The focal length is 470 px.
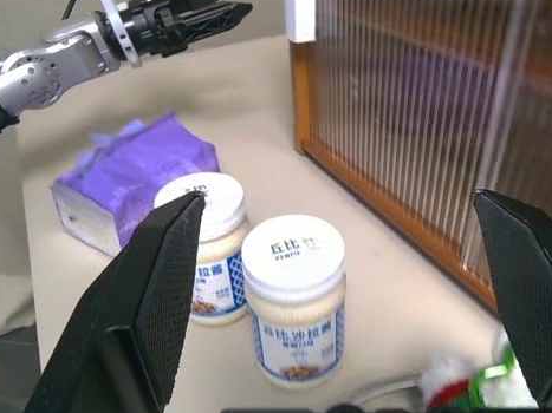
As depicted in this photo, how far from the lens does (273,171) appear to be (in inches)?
18.31

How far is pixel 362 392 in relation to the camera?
28.0 cm

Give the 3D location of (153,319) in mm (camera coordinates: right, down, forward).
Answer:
(-19, 18, 77)

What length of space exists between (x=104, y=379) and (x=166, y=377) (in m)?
0.01

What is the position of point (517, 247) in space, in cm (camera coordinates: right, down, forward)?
(4.6, 0.8, 8.7)

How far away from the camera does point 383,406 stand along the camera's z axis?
273mm

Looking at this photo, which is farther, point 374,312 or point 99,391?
point 374,312

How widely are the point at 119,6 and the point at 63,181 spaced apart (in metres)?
0.17

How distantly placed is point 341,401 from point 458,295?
0.375ft

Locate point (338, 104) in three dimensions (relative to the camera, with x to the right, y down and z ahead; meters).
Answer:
(0.055, -0.089, 0.398)

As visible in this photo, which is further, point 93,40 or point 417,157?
point 93,40

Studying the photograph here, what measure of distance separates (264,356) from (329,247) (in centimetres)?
7.7

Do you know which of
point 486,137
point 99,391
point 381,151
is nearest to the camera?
point 99,391

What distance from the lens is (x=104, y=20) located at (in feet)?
1.37

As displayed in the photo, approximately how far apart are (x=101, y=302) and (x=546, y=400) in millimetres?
73

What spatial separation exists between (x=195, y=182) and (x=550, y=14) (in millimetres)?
217

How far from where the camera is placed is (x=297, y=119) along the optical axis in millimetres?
461

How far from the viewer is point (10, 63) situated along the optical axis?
387 millimetres

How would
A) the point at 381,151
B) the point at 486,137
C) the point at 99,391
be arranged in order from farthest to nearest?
the point at 381,151 → the point at 486,137 → the point at 99,391

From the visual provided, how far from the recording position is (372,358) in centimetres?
29.6

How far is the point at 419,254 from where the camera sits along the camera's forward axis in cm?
36.1

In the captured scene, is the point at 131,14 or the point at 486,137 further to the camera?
the point at 131,14

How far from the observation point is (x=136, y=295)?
0.243ft
